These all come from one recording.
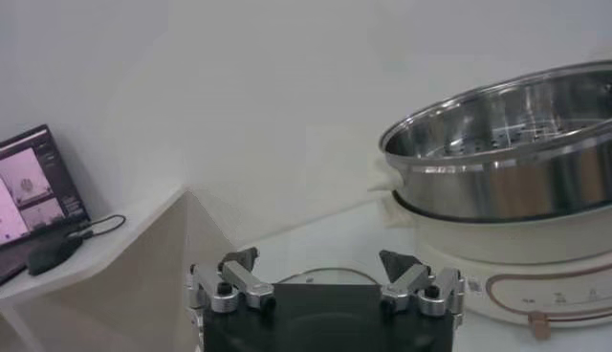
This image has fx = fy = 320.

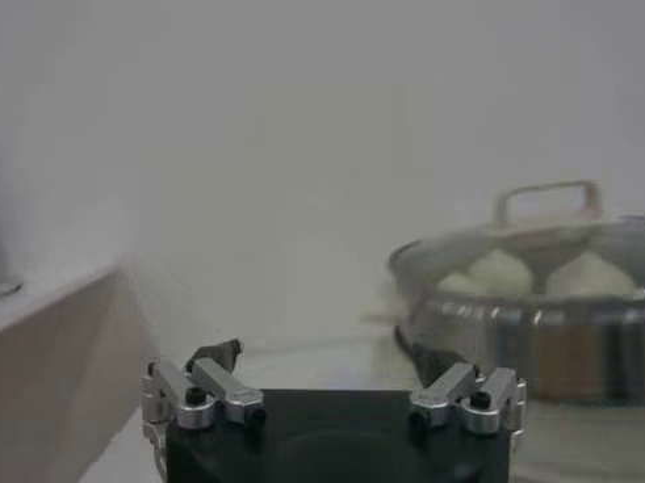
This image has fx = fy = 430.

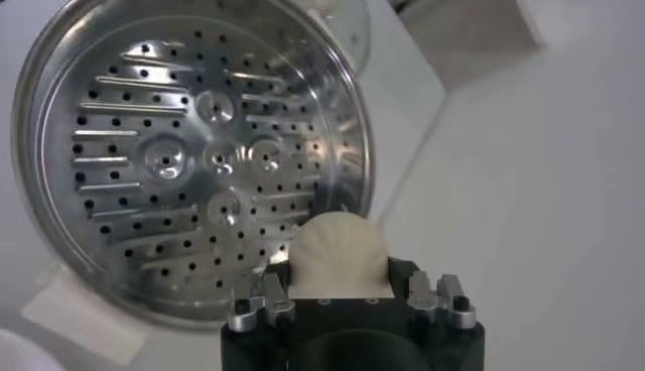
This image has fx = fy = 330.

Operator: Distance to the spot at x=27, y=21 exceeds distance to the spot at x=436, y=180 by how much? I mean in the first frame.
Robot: 36.4 cm
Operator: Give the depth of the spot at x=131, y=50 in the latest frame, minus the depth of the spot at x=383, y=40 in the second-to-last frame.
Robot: -39.4 cm
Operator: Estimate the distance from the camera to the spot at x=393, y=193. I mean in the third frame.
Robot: 68.0 cm
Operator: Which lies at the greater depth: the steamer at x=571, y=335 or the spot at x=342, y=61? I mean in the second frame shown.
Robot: the spot at x=342, y=61
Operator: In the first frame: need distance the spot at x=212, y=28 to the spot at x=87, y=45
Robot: 28.9 cm
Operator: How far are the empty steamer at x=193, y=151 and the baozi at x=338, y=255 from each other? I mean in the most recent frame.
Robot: 18.9 cm
